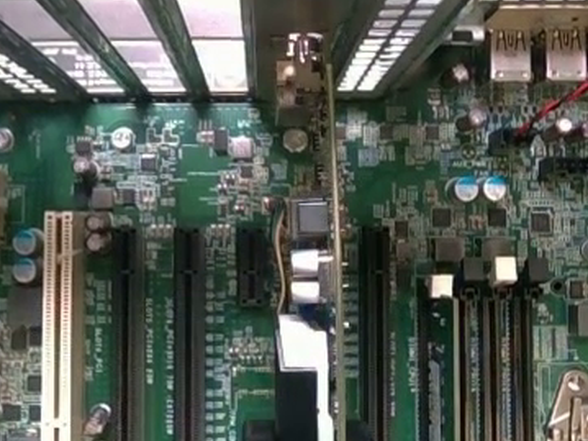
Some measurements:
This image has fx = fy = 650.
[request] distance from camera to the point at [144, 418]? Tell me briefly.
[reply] Maybe 0.214m.
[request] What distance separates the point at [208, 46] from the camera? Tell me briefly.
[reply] The depth is 0.160m.
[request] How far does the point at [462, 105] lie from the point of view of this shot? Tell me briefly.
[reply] Its depth is about 0.222m.
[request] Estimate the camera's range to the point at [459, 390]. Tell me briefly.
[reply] The point at [459, 390] sits about 0.219m away.
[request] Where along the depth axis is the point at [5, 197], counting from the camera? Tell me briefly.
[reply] It's roughly 0.210m from the lens.
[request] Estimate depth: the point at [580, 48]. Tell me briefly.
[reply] I'd estimate 0.208m.
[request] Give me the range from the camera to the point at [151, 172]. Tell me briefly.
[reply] 0.217m from the camera.
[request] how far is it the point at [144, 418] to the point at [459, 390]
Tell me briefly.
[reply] The distance is about 0.105m.
